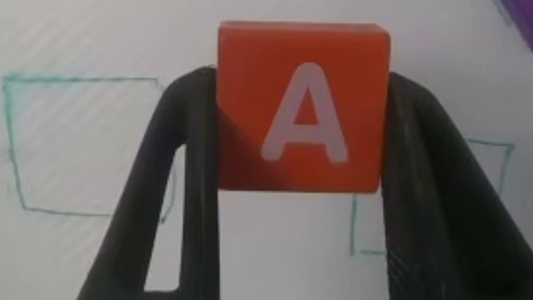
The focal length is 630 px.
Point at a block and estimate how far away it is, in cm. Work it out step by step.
Position in the image: (302, 106)
Endpoints: (300, 192), (304, 24)
Span in pixels = √((304 - 300)² + (192 - 24)²) = 168 px
Physical span ≈ 3.0 cm
Distance from the camera = focal length × physical span / span in pixels = 630 × 3.0 / 168 = 11.2 cm
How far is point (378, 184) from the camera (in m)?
0.115
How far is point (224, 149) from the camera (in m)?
0.116
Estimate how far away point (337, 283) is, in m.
0.221
